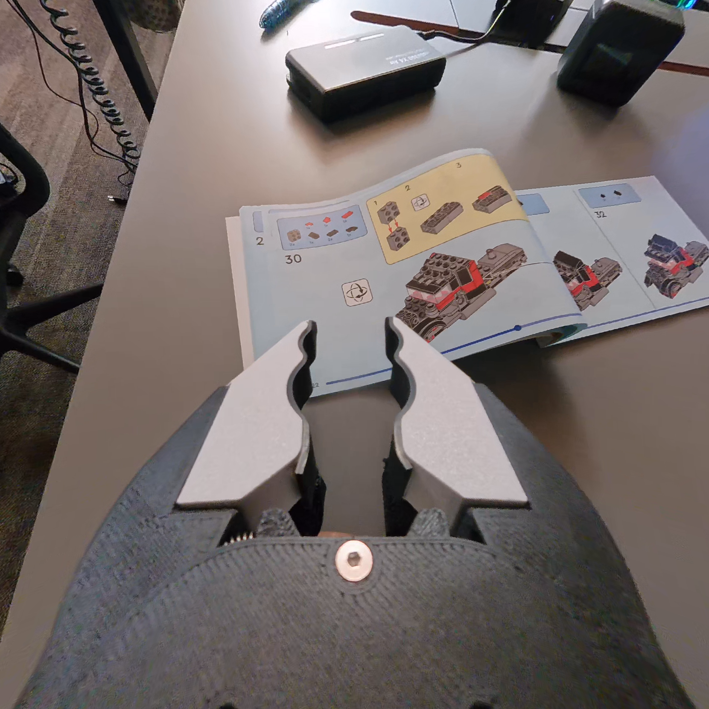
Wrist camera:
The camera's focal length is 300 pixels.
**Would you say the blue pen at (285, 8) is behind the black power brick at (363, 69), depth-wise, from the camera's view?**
yes

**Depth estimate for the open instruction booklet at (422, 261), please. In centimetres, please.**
17.9 cm

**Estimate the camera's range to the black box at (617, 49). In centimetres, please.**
27.4 cm

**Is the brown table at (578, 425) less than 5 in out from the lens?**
no

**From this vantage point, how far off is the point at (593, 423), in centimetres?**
17.5 cm

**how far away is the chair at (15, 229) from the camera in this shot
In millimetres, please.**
589 mm

